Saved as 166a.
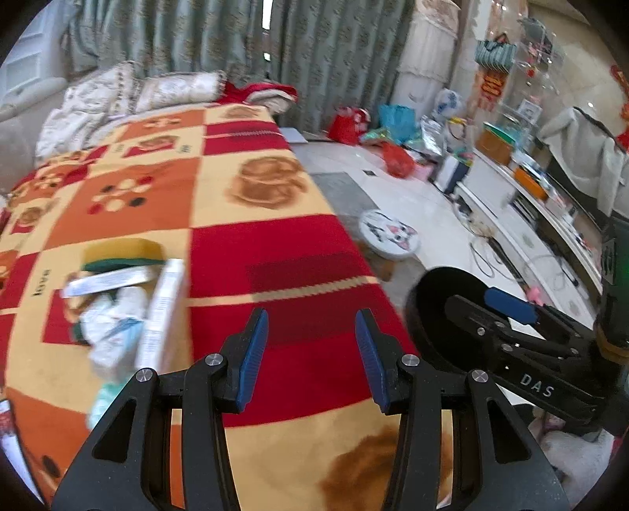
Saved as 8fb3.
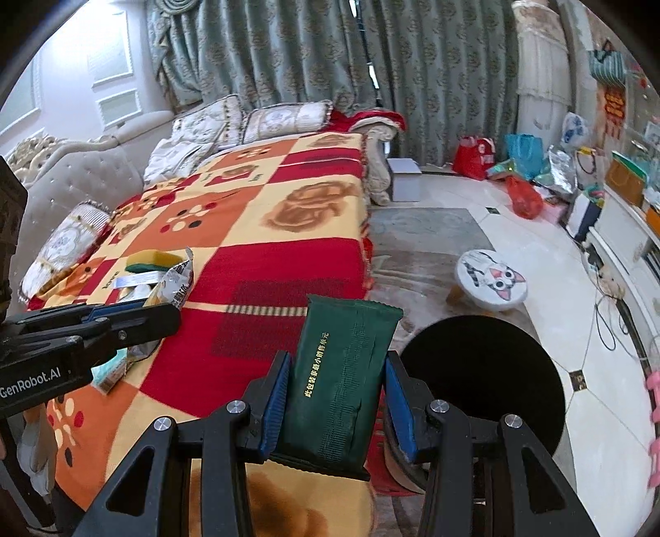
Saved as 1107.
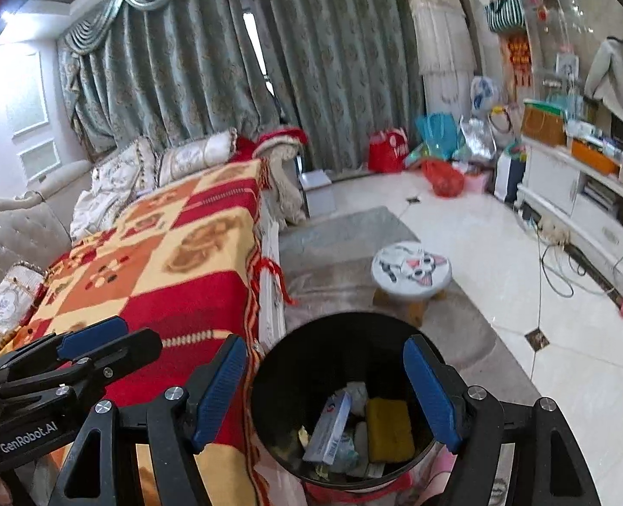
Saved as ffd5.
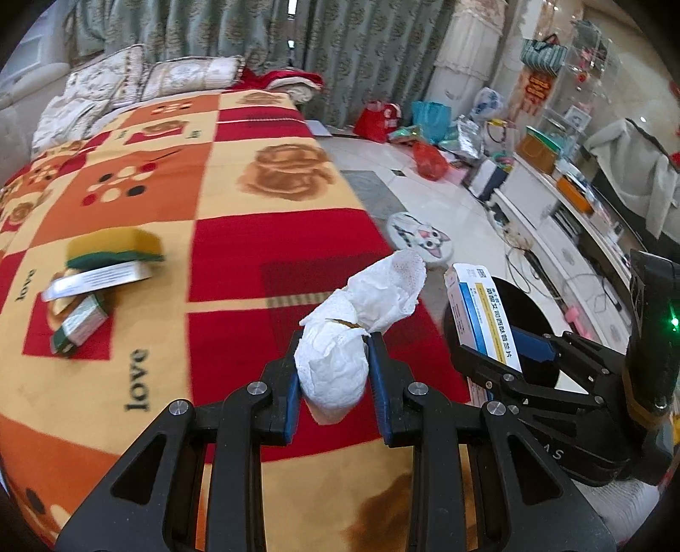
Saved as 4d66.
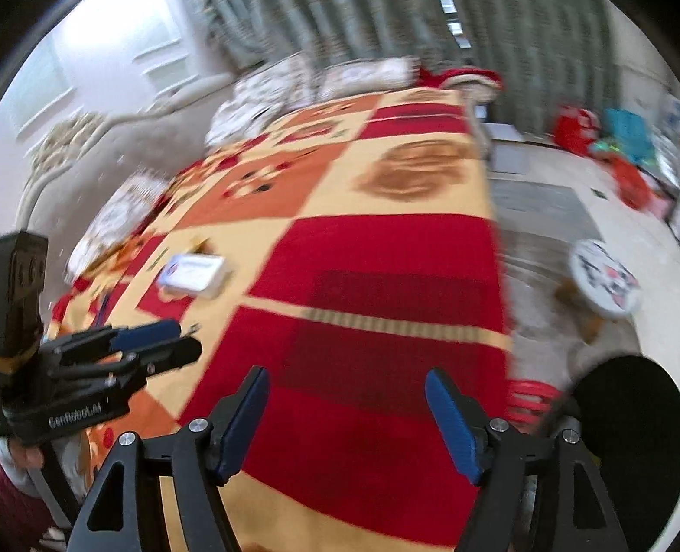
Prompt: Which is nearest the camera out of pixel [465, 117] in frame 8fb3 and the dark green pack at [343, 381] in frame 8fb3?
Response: The dark green pack at [343, 381] in frame 8fb3

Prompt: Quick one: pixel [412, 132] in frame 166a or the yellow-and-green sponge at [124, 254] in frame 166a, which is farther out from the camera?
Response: Pixel [412, 132] in frame 166a

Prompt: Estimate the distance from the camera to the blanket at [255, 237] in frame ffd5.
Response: 0.279 meters

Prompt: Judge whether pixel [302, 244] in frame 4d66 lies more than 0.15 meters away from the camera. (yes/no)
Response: Yes

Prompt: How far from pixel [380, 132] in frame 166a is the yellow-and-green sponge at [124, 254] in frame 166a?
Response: 2.110 meters

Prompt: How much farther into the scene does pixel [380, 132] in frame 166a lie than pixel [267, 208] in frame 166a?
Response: 1.461 meters

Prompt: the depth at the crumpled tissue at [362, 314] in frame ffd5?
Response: 0.121 meters

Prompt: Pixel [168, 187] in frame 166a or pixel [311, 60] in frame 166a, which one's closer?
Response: Pixel [168, 187] in frame 166a

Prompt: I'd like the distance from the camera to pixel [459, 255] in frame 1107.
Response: 1.054 meters

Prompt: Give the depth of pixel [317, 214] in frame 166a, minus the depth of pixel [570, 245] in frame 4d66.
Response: -0.334 meters

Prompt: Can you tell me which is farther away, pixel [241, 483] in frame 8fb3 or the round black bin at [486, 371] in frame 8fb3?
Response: The round black bin at [486, 371] in frame 8fb3

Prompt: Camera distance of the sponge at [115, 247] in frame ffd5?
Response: 0.159 meters

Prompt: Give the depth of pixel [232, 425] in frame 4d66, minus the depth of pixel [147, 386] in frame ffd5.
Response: -0.083 meters

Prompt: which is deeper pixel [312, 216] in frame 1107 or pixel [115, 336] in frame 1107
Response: Pixel [312, 216] in frame 1107

